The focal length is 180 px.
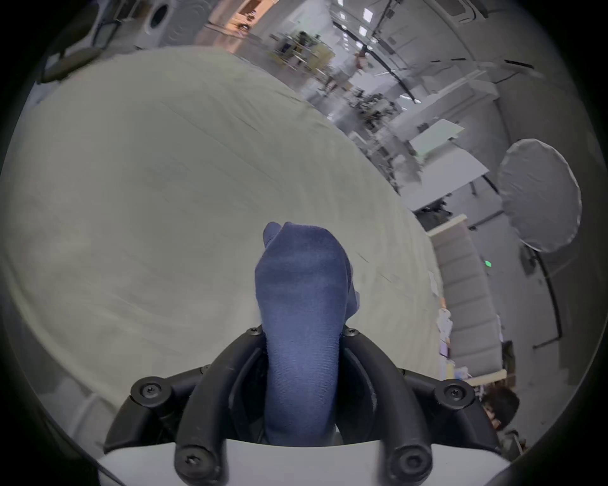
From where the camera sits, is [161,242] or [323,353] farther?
[161,242]

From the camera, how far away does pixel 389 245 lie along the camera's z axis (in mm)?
534

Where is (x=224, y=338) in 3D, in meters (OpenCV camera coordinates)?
(-0.089, 0.107, 0.172)

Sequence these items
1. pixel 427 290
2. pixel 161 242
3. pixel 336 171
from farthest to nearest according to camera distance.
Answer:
pixel 427 290
pixel 336 171
pixel 161 242

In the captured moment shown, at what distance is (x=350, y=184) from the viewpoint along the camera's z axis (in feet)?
1.726

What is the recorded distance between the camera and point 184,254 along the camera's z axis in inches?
7.09

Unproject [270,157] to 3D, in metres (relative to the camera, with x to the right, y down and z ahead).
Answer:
(-0.070, -0.179, 0.340)

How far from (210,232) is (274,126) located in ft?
1.156

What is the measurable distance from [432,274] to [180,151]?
1097 mm

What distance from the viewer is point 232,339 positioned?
17.6 cm

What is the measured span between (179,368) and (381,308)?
396 millimetres

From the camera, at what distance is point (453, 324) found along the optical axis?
806mm

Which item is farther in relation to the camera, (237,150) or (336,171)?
(336,171)

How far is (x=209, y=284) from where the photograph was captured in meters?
0.187

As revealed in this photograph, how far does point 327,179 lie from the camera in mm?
444

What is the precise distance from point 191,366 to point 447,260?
4.912 ft

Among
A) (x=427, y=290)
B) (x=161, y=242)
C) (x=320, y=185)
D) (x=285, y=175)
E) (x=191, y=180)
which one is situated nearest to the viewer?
(x=161, y=242)

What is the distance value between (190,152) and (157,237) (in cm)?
15.3

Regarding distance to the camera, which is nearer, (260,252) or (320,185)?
(260,252)

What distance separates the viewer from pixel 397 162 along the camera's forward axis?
4069 mm

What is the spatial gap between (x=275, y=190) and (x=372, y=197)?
425mm

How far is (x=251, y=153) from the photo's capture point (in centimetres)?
31.1

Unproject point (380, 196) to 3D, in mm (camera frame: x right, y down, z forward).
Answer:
(312, -192, 678)
